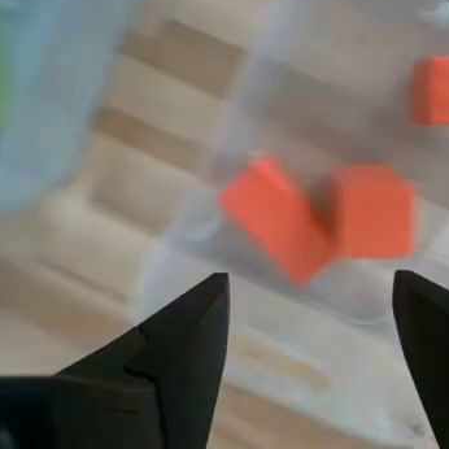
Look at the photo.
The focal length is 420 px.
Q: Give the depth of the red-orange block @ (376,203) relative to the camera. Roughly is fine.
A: Its depth is about 168 millimetres.
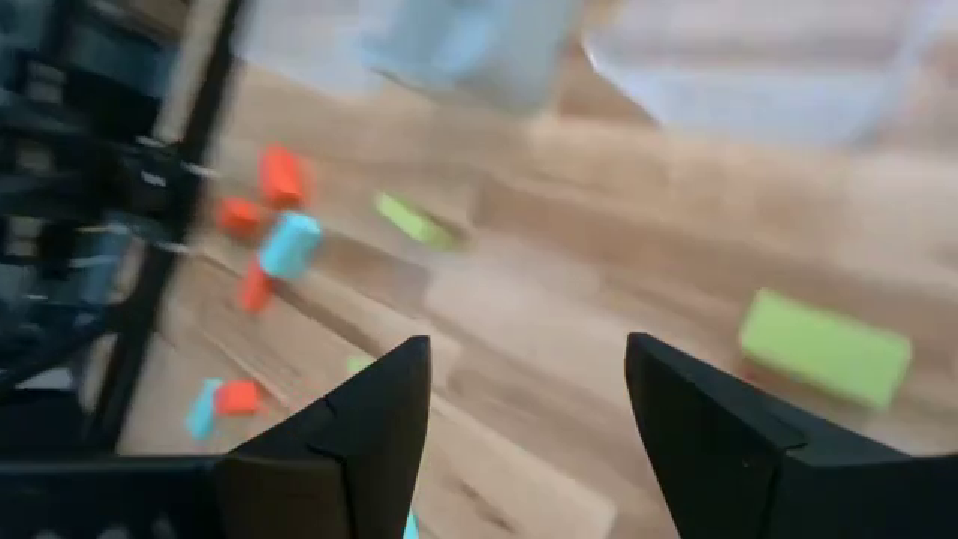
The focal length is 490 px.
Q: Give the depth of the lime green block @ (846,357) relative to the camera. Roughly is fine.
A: Its depth is about 210 millimetres.
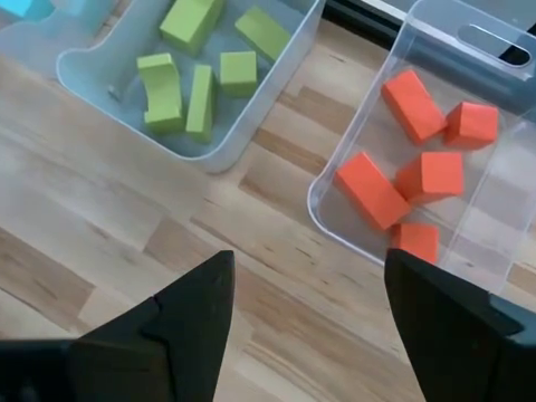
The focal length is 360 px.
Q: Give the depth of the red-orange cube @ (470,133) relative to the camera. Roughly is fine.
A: Its depth is about 296 millimetres.
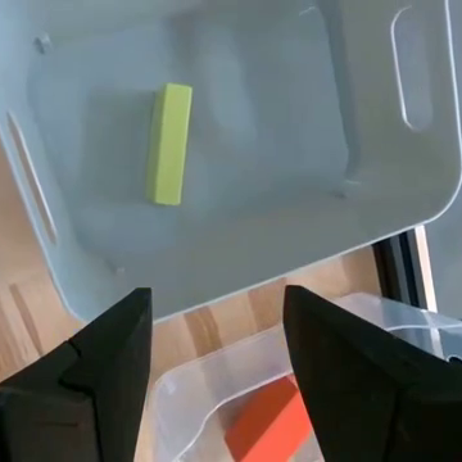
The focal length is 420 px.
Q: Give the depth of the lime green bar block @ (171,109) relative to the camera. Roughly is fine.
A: Its depth is about 214 millimetres.
